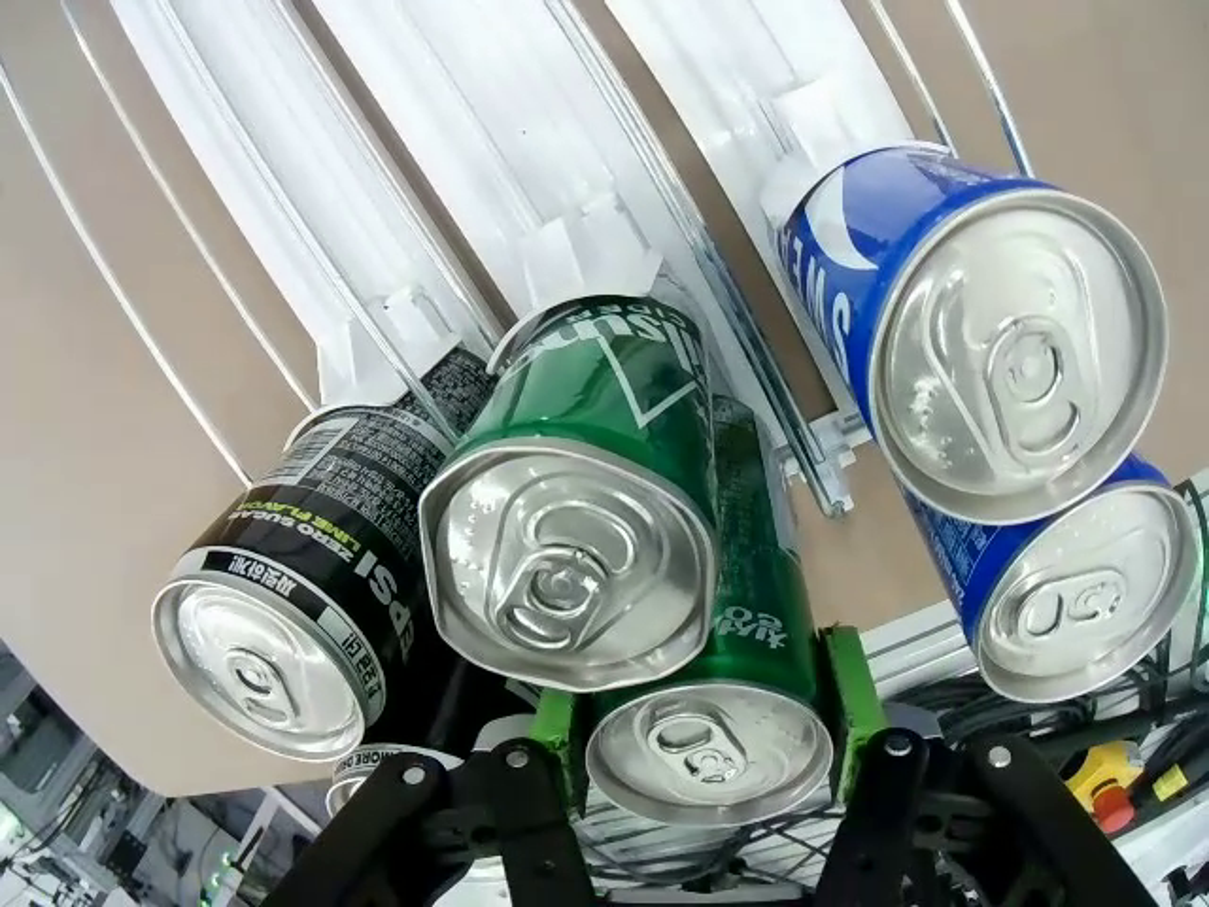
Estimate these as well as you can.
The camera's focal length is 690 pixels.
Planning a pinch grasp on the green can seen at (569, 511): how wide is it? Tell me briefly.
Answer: Probably around 0.046m.
